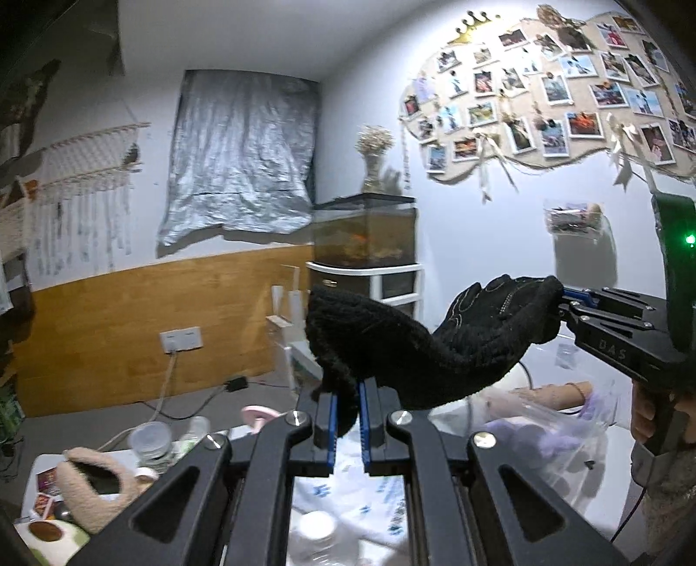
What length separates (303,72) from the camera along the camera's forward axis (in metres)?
0.97

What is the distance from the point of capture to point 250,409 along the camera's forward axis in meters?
0.44

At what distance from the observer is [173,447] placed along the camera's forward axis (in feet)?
1.13

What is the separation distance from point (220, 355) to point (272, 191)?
2.370 ft

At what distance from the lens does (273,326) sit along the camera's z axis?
1.03 metres

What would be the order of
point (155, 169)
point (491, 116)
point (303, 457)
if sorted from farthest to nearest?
point (155, 169)
point (491, 116)
point (303, 457)

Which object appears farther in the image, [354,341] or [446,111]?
[446,111]

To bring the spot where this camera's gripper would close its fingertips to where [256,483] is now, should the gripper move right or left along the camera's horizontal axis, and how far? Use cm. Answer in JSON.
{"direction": "left", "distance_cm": 2.2}

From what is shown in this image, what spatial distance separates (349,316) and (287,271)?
1.03 m

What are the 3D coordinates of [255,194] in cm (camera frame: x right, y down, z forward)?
(-38.7, -43.7, 102.1)

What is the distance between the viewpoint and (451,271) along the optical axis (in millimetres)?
706

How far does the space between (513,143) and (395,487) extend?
0.73 metres

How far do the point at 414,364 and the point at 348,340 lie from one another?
0.111ft

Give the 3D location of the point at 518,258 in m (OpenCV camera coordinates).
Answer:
(0.403, -0.093, 0.528)

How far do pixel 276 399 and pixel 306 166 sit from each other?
1.04 m

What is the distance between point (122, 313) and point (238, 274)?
0.53 meters

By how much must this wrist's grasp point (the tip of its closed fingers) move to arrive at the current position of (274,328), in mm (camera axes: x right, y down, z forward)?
(-286, 82, 894)

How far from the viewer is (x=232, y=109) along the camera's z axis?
2.935ft

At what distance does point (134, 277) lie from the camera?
0.78 meters

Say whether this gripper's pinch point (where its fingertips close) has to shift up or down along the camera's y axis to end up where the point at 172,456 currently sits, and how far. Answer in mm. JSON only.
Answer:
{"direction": "down", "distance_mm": 237}

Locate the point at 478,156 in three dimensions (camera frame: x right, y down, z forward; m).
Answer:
(0.333, -0.357, 0.546)

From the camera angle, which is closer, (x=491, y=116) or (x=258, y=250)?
(x=491, y=116)

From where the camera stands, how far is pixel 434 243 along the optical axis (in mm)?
738

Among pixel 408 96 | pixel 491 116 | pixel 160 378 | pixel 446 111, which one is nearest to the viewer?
pixel 491 116

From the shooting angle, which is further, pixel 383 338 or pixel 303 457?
pixel 383 338

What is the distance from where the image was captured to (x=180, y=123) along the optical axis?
76.7 centimetres

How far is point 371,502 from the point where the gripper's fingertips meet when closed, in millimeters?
309
